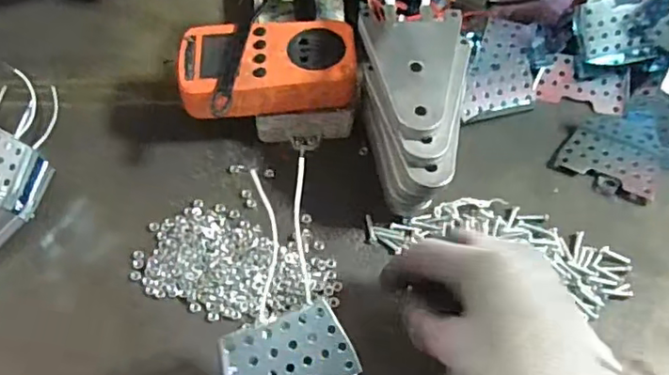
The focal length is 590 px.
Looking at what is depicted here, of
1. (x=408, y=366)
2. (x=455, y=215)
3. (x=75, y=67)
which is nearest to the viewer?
(x=408, y=366)

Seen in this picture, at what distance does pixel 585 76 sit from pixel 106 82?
40.4 centimetres

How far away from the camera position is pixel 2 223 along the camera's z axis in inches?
15.27

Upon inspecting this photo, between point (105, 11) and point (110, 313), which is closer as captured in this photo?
point (110, 313)

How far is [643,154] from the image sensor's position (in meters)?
0.48

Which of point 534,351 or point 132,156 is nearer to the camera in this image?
point 534,351

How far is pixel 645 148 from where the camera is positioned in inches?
18.94

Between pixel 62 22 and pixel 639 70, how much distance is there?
506mm

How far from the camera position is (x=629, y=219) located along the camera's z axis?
452 mm

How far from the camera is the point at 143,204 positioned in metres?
0.44

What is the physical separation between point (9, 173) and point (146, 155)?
10.7 cm

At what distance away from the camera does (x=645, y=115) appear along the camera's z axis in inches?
19.02

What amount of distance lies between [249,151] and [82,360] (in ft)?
0.66

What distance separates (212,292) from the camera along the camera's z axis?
0.39 meters

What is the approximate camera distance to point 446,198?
1.457 feet

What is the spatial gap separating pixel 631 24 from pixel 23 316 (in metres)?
0.52

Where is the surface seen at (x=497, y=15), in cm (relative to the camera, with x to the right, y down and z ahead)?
(13.8, -14.8, 53.9)

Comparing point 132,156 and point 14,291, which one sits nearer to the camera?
point 14,291

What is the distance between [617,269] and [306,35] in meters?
0.28

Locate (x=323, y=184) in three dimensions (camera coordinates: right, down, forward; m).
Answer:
(-0.011, -0.001, 0.467)

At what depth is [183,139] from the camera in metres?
0.48

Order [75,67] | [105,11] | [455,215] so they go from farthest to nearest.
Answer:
[105,11] → [75,67] → [455,215]

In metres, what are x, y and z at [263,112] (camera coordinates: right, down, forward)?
(-0.053, -0.054, 0.435)
